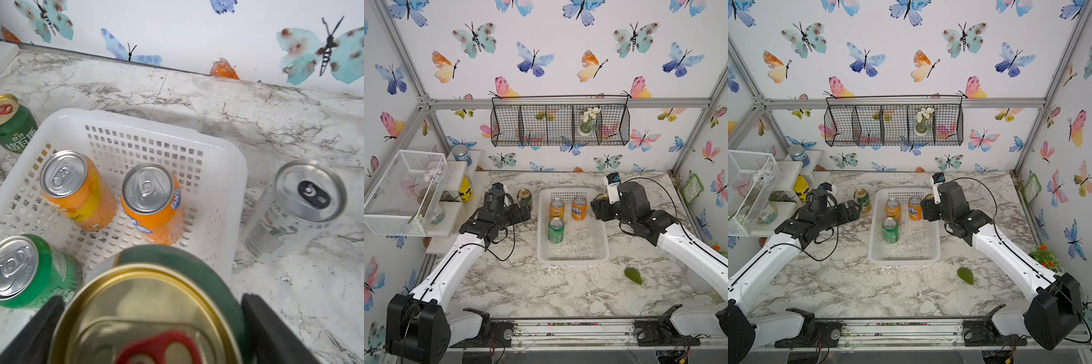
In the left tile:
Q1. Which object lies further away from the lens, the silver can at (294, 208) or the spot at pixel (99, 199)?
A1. The spot at pixel (99, 199).

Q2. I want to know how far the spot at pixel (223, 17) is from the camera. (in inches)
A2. About 16 in.

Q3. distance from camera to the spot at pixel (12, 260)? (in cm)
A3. About 21 cm.

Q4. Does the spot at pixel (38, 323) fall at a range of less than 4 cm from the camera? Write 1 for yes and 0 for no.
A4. 0

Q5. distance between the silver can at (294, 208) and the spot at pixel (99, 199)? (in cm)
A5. About 20 cm.

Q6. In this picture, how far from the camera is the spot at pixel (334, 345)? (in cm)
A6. About 30 cm.

